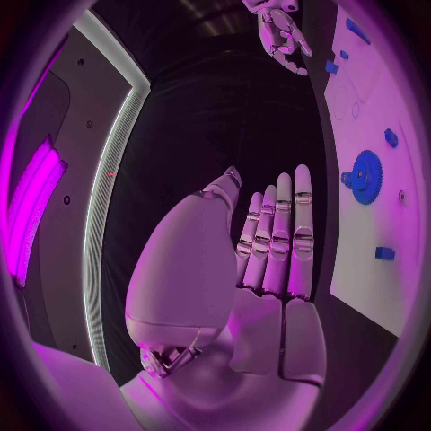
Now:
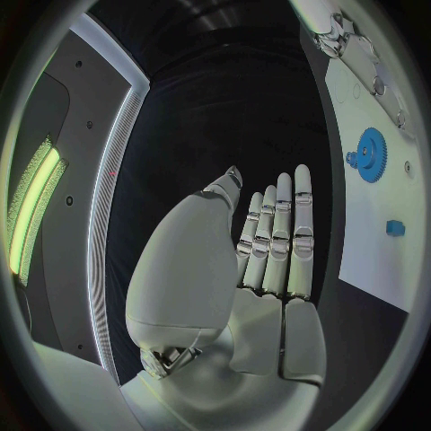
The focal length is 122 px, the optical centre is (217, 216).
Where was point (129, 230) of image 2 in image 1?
[126, 232]
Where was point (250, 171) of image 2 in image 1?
[248, 177]
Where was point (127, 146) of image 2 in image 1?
[126, 148]
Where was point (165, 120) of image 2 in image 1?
[165, 123]
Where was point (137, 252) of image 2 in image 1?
[134, 255]
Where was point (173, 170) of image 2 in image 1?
[172, 174]
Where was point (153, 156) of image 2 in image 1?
[151, 159]
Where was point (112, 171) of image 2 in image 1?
[110, 172]
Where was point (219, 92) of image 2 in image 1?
[219, 97]
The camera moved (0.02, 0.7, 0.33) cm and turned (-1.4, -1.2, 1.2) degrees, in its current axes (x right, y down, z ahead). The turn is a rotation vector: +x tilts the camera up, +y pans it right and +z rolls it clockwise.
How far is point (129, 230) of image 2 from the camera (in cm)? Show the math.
Match in image 1: (126, 232)
Lens distortion: too large to triangulate
Depth ≈ 80.9 cm
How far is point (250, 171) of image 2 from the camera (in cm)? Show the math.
Match in image 1: (248, 177)
Lens distortion: too large to triangulate
Depth ≈ 56.7 cm
